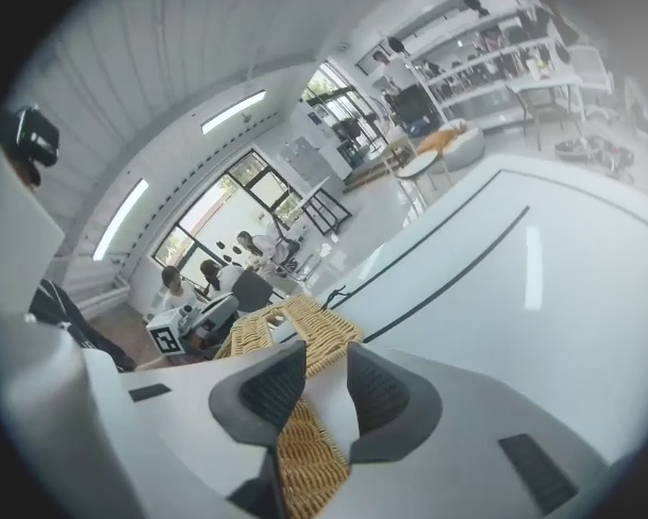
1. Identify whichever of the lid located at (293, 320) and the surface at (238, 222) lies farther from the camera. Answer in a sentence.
Between the lid located at (293, 320) and the surface at (238, 222), the object deeper in the scene is the surface at (238, 222).
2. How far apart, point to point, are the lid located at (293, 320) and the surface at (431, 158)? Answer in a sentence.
The distance from the lid located at (293, 320) to the surface at (431, 158) is 1.62 m.
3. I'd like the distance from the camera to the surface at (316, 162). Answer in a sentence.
The surface at (316, 162) appears at a camera distance of 3.70 m.
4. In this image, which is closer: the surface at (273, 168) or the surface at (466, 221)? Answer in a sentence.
Between the surface at (466, 221) and the surface at (273, 168), the nearer to the camera turns out to be the surface at (466, 221).
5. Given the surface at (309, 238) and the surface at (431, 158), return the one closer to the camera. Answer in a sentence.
For the surface at (309, 238) versus the surface at (431, 158), closer to the camera is the surface at (431, 158).
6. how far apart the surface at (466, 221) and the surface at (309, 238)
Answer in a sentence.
distance from the surface at (466, 221) to the surface at (309, 238) is roughly 3.59 m
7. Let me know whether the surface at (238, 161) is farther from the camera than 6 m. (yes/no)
No
